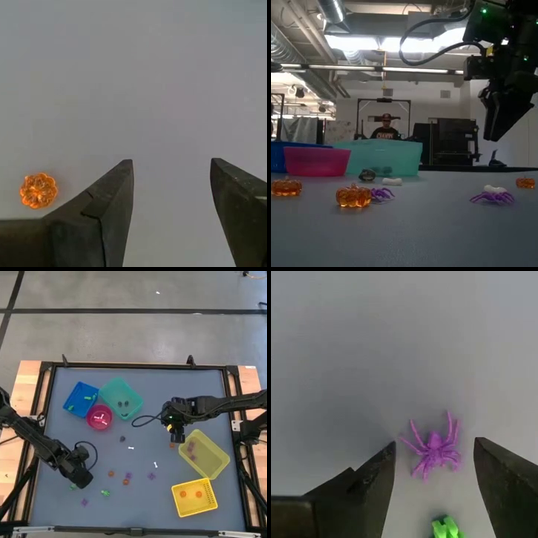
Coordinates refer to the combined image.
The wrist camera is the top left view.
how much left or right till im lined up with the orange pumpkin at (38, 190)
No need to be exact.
left: 84 millimeters

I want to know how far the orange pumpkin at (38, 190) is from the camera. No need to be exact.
about 160 millimeters

